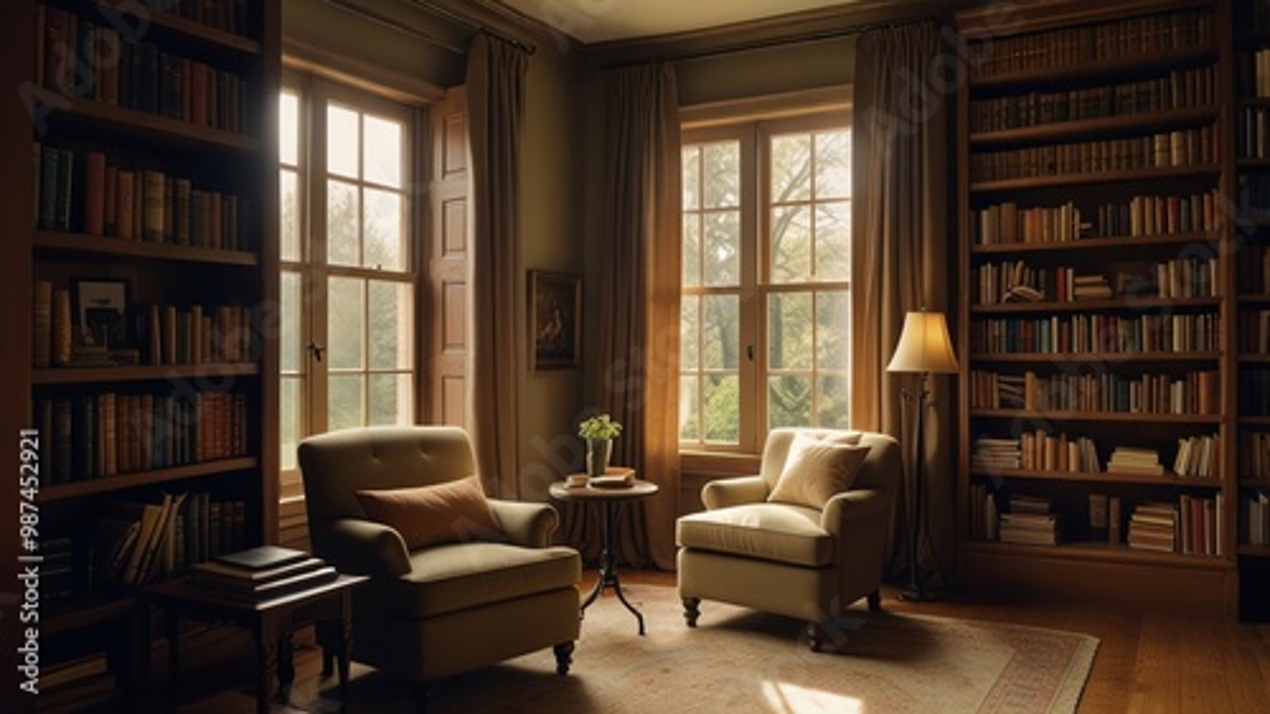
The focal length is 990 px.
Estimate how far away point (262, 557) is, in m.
3.09
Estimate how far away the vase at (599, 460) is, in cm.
441.0
